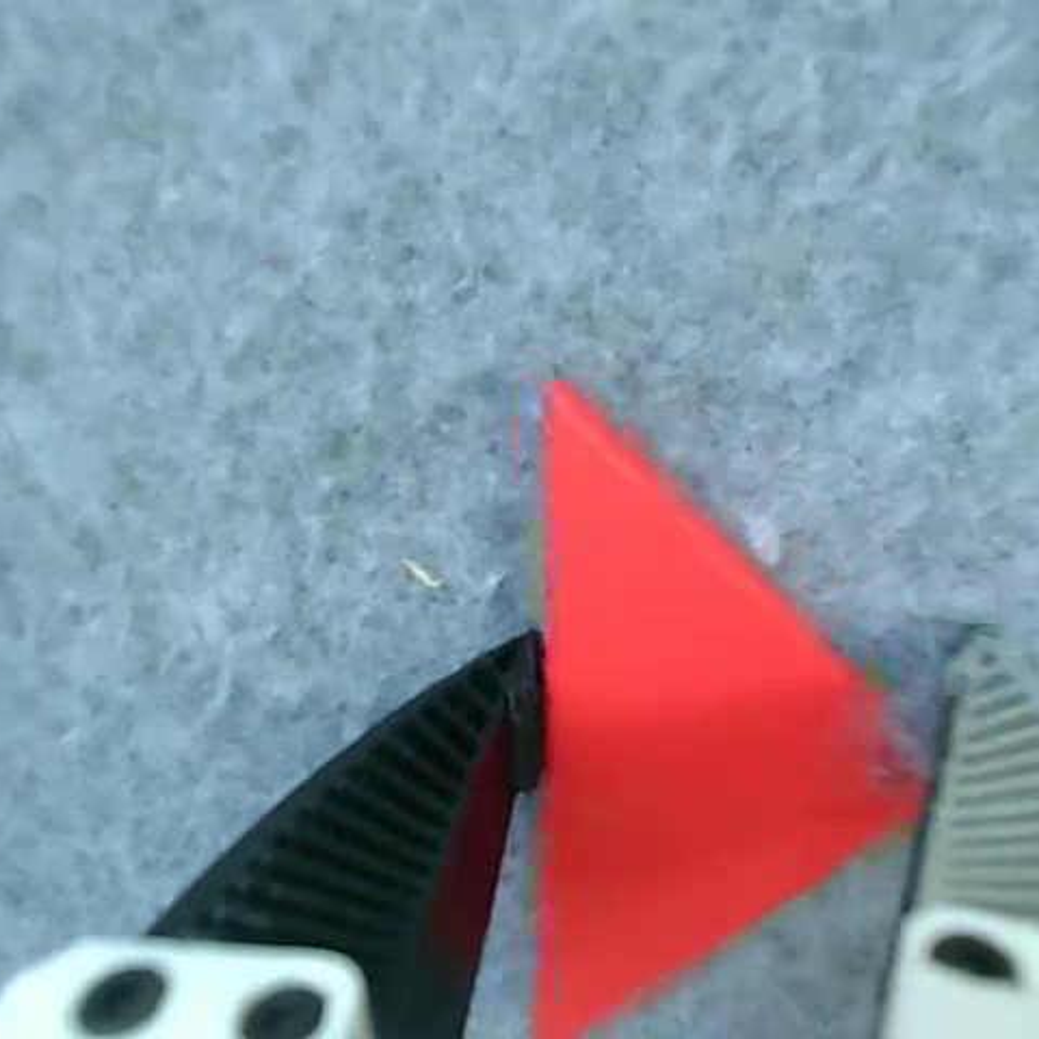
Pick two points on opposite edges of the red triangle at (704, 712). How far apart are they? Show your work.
True size ≈ 4.3 cm
Endpoints: (547, 710), (874, 715)
Size in the image = √((874 − 547)² + (715 − 710)²) = 327 px
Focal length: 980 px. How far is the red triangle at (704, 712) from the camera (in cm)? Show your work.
Distance from the camera = focal length × true size ÷ size in the image = 980 × 4.3 ÷ 327 = 12.9 cm
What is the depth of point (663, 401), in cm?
12.8
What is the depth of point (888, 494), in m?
0.131
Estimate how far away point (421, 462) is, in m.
0.132
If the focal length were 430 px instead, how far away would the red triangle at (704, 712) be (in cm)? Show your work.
Distance from the camera = focal length × true size ÷ size in the image = 430 × 4.3 ÷ 327 = 5.7 cm
